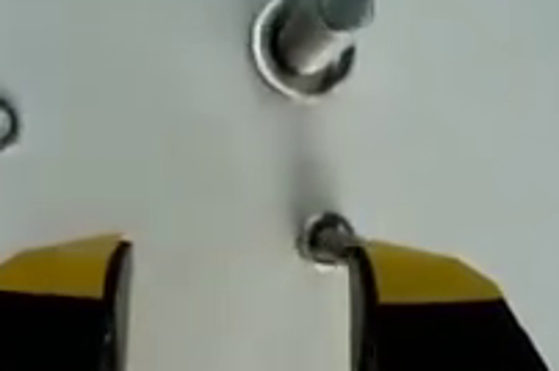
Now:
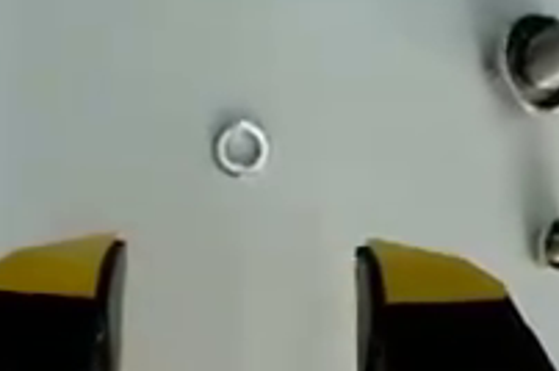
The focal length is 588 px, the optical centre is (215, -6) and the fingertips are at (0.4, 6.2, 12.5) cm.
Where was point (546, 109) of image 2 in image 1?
[314, 95]
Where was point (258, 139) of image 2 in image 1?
[11, 119]
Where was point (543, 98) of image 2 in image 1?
[308, 84]
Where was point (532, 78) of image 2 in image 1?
[292, 64]
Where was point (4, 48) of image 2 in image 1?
out of view
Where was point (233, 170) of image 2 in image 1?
out of view
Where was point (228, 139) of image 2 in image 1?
out of view
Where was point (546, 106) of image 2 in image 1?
[314, 92]
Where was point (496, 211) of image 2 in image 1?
[258, 205]
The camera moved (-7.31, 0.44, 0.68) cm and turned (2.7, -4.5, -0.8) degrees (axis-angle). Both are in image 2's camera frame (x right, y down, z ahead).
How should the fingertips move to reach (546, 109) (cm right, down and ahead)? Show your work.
Match in image 1: (314, 95)
Lens distortion: too large to triangulate
Estimated depth ≈ 18.1 cm
Right of the camera ≈ 11.7 cm
Down from the camera ≈ 4.1 cm
Offset = (right, down, depth) - fingertips = (11.7, 4.1, 18.1) - (0.4, 6.2, 12.5) = (11.3, -2.1, 5.6) cm
Between the fingers? no
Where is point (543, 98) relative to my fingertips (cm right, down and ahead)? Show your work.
Match in image 1: (308, 84)
Lens distortion: too large to triangulate
Estimated depth ≈ 18.2 cm
Right of the camera ≈ 11.6 cm
Down from the camera ≈ 3.7 cm
Offset = (right, down, depth) - fingertips = (11.6, 3.7, 18.2) - (0.4, 6.2, 12.5) = (11.2, -2.5, 5.7) cm
Between the fingers? no
